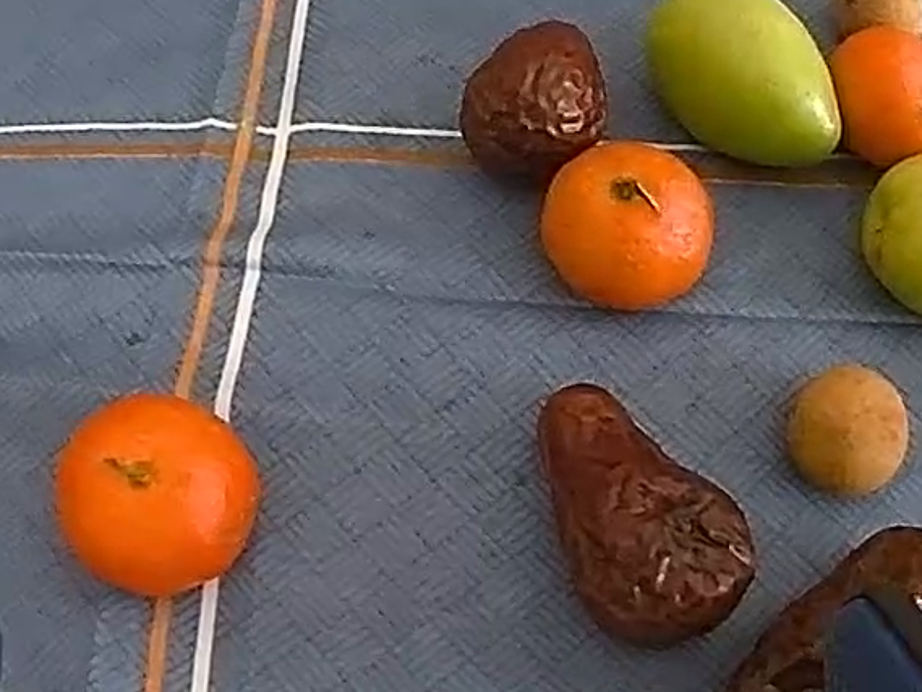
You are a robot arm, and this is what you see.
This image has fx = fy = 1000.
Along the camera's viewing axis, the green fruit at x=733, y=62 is 21.1 cm out.
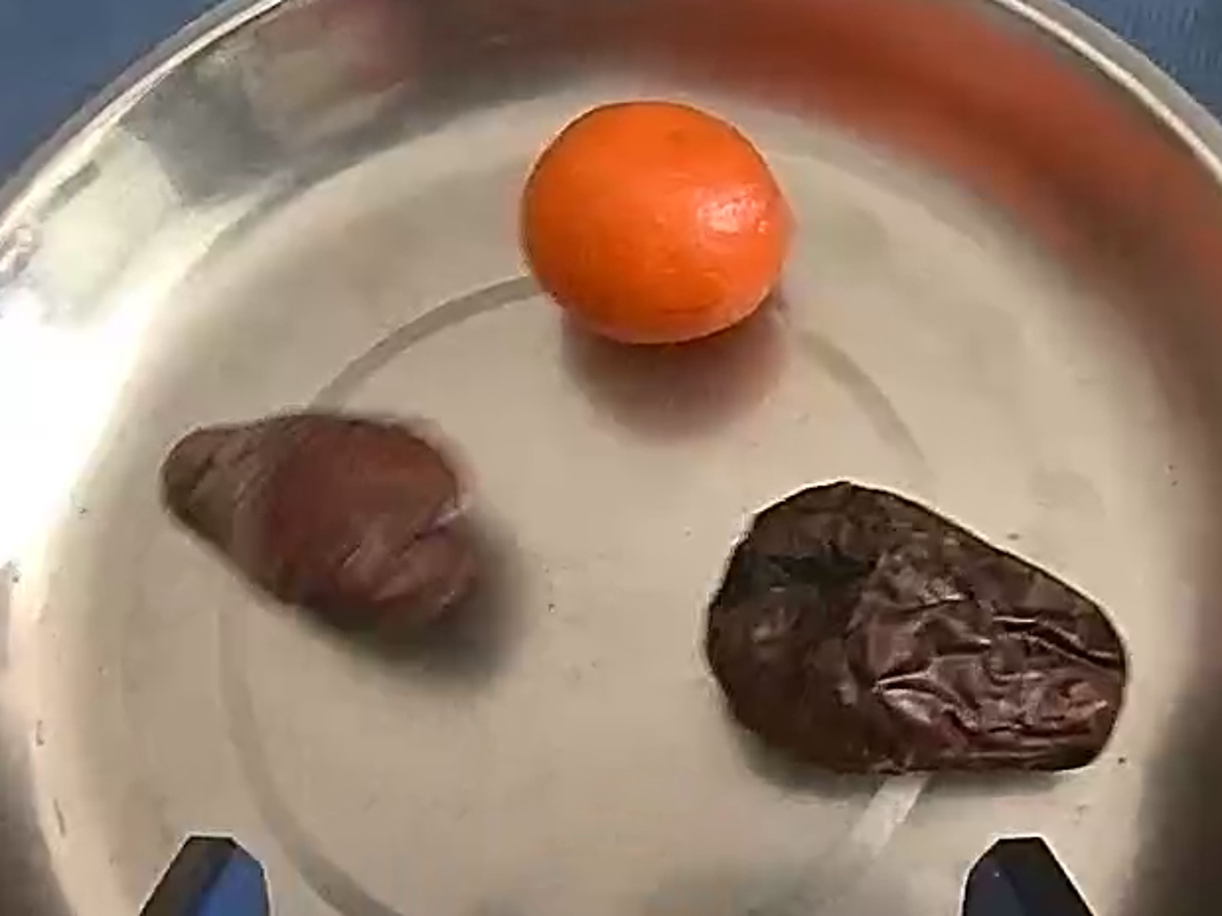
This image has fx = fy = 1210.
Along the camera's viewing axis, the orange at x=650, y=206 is 16.4 cm out.
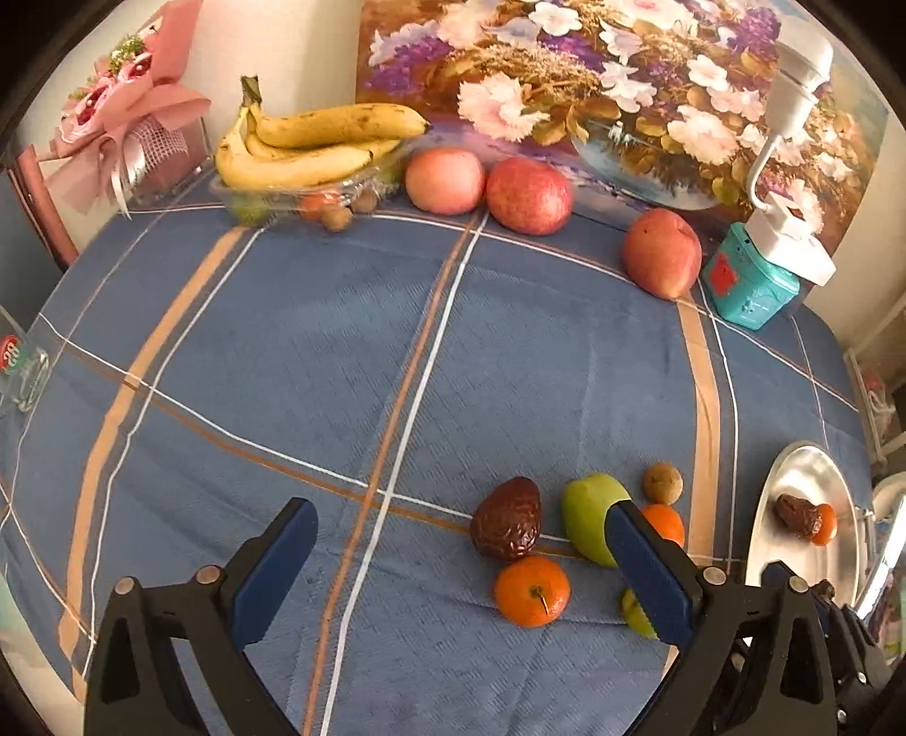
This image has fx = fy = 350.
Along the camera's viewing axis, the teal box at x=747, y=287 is 23.0 cm out.
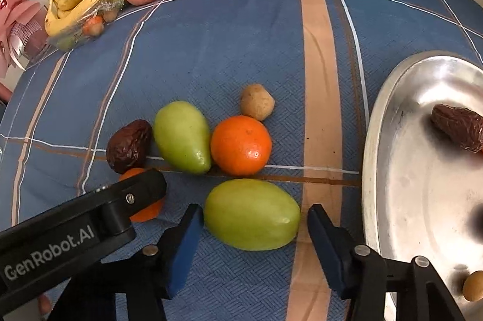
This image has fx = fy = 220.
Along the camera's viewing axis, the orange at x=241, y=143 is 11.8 cm out.
